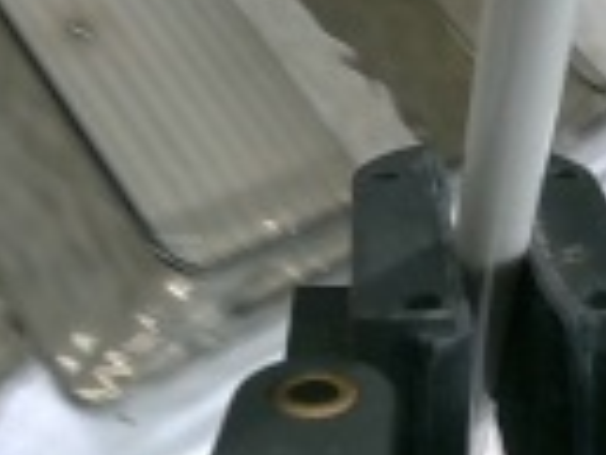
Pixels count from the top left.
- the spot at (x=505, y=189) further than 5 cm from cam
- yes
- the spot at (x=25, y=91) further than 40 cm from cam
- no
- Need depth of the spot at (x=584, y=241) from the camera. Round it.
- 9 cm
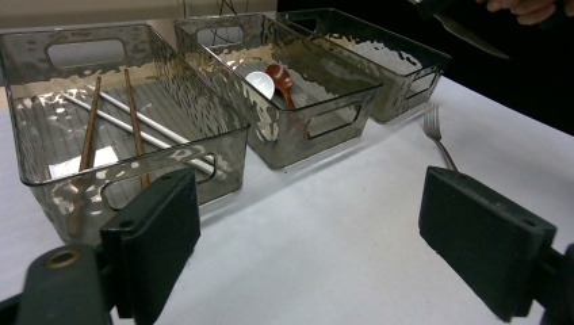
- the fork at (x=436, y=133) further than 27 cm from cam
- yes
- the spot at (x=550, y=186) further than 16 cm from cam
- yes
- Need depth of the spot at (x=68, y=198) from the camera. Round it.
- 18 cm
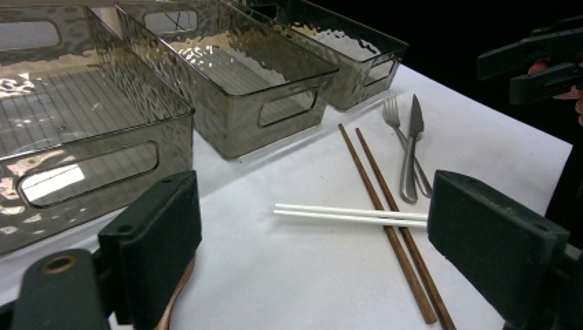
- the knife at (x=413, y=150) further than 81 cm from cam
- no
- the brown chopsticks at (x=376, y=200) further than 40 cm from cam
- no
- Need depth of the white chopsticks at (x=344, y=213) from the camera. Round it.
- 28 cm
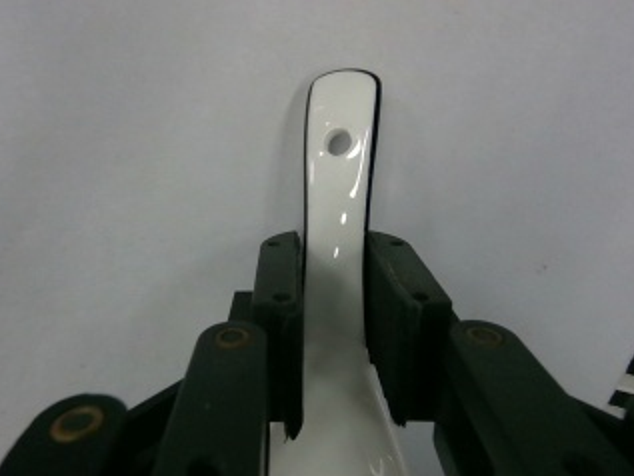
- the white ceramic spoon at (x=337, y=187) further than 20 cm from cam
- no
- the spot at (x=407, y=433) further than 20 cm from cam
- no
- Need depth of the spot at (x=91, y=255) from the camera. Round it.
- 11 cm
